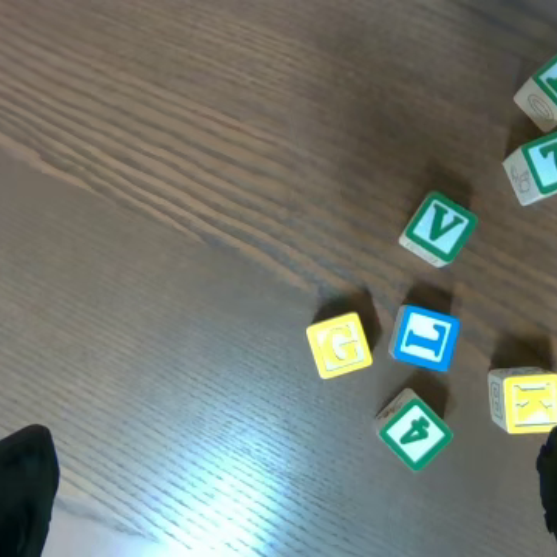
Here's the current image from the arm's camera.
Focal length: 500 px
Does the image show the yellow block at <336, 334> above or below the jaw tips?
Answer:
In the image, the yellow block at <336, 334> is above the jaw tips.
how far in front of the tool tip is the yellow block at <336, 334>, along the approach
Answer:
0.164 m ahead.
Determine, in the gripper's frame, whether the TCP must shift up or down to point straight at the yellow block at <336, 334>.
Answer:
In the gripper's own frame, pointing straight at the yellow block at <336, 334> requires the gripper to move down.
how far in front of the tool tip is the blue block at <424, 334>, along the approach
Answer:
0.160 m ahead.
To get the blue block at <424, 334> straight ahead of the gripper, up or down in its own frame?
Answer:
In the gripper's own frame, pointing straight at the blue block at <424, 334> requires the gripper to move down.
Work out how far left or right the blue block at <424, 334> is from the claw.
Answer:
For the blue block at <424, 334>: 0.072 m to the right.
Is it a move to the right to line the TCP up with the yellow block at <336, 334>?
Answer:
yes
